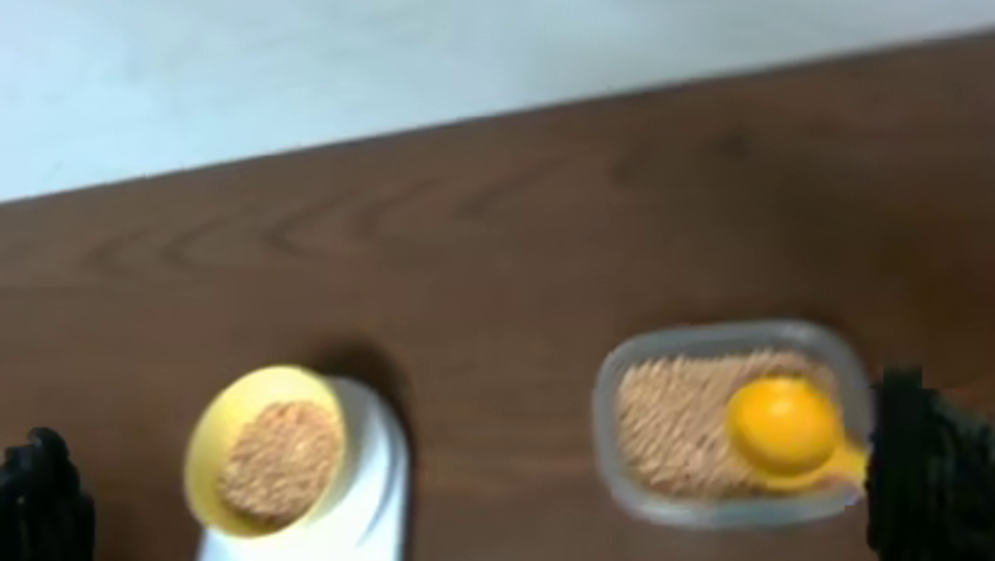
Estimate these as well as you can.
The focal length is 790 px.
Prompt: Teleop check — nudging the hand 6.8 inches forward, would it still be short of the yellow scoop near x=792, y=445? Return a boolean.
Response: true

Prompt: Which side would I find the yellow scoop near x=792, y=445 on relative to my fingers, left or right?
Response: right

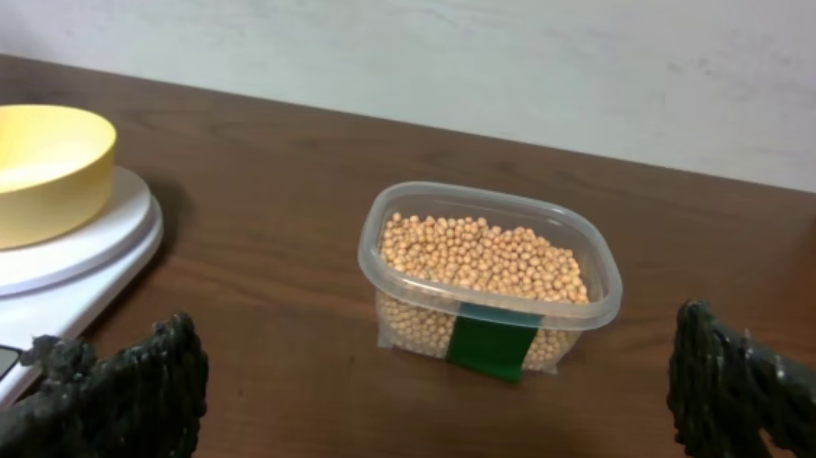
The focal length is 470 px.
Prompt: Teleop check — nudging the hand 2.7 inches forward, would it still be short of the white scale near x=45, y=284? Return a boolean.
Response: true

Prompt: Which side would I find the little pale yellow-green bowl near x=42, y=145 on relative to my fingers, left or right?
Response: left

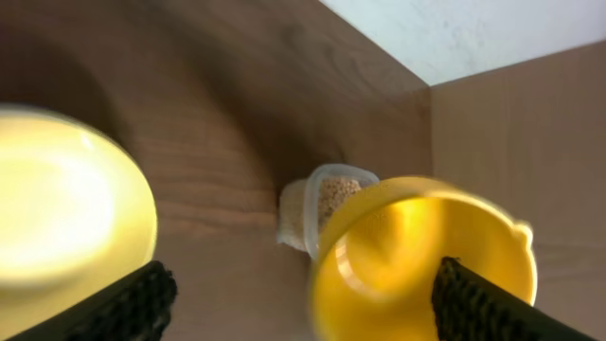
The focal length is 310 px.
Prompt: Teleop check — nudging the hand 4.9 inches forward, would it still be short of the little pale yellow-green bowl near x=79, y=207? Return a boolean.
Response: false

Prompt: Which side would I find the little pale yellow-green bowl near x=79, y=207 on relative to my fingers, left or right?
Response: left

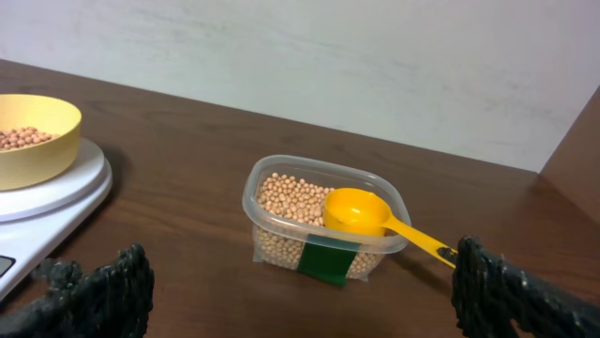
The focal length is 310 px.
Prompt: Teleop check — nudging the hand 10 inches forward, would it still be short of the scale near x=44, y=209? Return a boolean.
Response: false

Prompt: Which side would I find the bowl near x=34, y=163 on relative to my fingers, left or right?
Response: left

